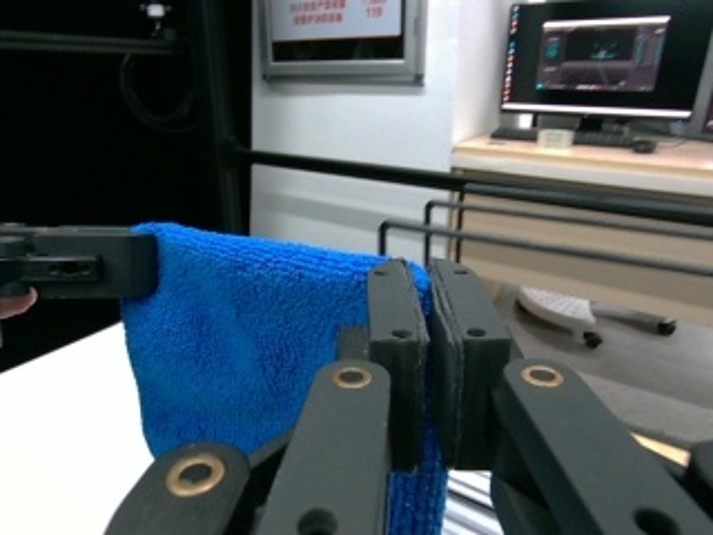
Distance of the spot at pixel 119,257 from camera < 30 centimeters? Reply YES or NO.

YES

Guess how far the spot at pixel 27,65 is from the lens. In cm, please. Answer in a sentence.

The camera sees the spot at pixel 27,65 at a depth of 124 centimeters.

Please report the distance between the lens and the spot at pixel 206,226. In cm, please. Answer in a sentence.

In this image, the depth of the spot at pixel 206,226 is roughly 176 centimeters.

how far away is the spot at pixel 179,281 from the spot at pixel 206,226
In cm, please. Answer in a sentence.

The estimated distance from the spot at pixel 179,281 to the spot at pixel 206,226 is 165 centimeters.

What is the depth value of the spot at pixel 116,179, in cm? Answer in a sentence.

From where the picture was taken, the spot at pixel 116,179 is about 151 centimeters away.

